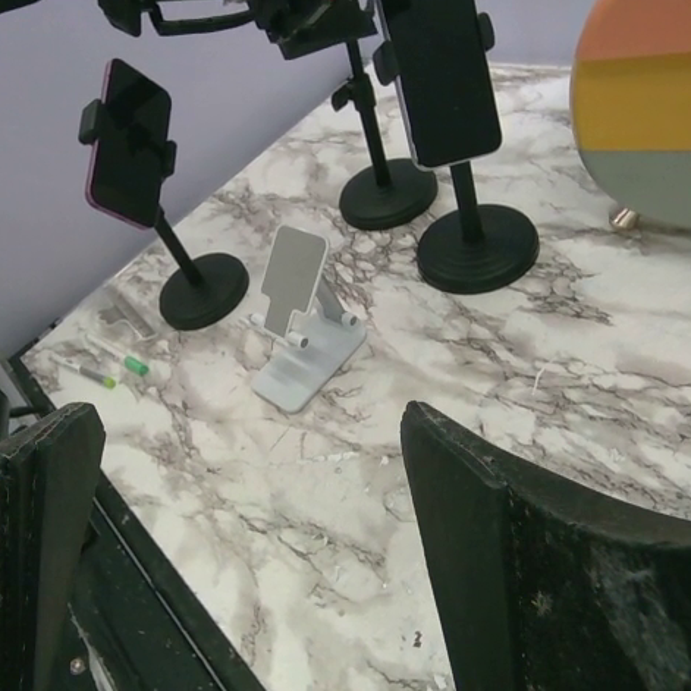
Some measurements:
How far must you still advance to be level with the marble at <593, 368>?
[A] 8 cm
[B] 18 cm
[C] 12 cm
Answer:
B
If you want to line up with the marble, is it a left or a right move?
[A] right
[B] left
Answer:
A
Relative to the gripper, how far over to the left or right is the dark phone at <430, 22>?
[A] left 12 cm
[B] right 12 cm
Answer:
B
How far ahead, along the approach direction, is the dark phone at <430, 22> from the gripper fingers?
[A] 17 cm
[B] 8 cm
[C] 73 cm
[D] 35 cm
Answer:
D
